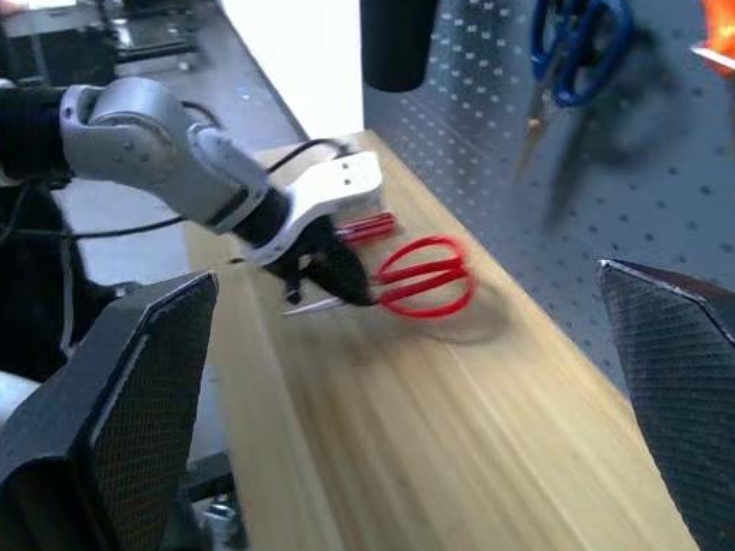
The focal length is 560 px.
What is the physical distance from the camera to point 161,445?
0.075 metres

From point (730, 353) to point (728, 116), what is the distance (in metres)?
0.268

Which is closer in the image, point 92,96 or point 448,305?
point 92,96

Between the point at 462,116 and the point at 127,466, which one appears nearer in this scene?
the point at 127,466

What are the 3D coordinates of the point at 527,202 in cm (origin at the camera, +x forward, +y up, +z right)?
(47.3, 6.2, 13.7)

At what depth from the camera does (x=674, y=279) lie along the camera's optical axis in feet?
0.273

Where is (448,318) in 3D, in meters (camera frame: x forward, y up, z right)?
(0.498, -0.038, 0.072)

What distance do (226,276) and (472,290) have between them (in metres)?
0.240

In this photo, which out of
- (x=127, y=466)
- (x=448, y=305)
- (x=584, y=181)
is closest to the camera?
(x=127, y=466)

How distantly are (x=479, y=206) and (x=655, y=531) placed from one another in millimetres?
313

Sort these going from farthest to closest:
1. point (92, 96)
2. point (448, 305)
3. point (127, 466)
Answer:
point (448, 305), point (92, 96), point (127, 466)

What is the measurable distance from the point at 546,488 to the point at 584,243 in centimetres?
17.6

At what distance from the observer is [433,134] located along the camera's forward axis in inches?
24.09

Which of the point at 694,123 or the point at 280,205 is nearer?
the point at 694,123

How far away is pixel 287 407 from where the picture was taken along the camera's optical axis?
17.04 inches

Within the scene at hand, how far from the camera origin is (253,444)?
40.8cm

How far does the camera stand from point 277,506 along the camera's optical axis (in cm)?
37.2

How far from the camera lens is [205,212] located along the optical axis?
1.258ft

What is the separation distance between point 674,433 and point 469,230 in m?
0.517

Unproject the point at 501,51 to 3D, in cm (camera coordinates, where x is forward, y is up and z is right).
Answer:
(44.3, 18.1, 10.8)

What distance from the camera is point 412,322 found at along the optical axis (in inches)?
19.56

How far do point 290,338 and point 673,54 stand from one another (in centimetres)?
34.8

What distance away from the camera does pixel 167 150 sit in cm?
33.7
